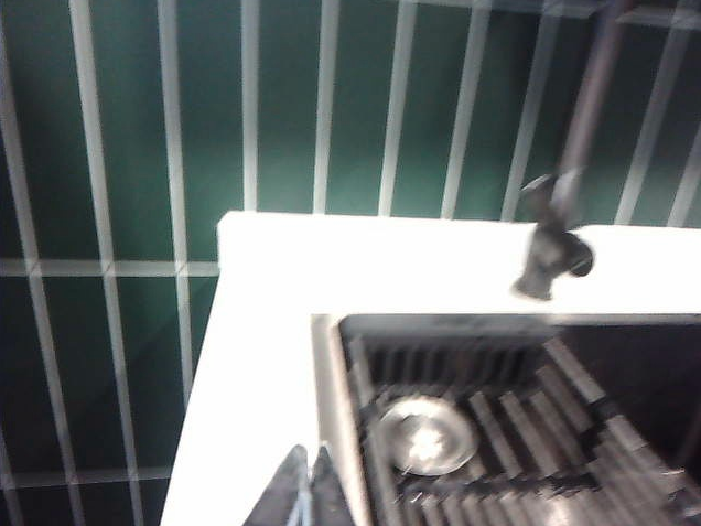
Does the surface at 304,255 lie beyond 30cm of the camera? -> yes
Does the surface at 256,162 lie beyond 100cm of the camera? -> no
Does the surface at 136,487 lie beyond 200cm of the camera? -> no
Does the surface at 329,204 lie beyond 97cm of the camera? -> no
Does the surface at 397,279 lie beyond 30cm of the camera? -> yes
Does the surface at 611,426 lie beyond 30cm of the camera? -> yes
